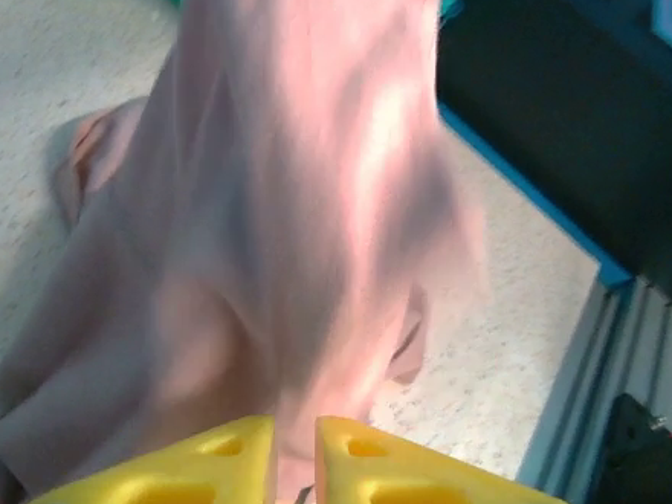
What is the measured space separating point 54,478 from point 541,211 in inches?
23.35

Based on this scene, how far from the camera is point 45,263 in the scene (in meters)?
0.34

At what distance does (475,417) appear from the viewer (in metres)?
0.45

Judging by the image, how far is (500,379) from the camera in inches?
19.01

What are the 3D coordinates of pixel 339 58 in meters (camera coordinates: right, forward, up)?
(0.001, 0.104, 0.034)

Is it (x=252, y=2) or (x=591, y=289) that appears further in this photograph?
(x=591, y=289)

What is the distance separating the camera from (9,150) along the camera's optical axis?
37.0 cm

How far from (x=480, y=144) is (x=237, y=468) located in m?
0.70

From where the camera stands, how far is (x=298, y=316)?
10.1 centimetres

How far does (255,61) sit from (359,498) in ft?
0.22

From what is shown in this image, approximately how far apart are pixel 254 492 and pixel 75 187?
1.082 ft

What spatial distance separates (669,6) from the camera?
1.942 ft

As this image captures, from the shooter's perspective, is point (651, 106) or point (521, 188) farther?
point (521, 188)

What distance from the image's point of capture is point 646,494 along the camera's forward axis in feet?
1.43

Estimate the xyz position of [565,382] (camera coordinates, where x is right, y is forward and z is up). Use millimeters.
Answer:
(195, 528, -111)

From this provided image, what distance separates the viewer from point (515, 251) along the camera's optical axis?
23.98 inches

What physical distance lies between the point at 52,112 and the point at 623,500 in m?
0.50

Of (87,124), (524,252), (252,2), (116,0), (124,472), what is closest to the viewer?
(124,472)

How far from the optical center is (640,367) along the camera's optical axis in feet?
1.97

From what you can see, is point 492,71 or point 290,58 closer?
point 290,58

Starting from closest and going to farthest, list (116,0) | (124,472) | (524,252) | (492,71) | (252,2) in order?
(124,472)
(252,2)
(116,0)
(524,252)
(492,71)

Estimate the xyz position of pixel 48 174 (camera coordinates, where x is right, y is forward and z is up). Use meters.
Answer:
(-0.189, 0.375, 0.051)

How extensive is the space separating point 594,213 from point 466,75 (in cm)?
22.0
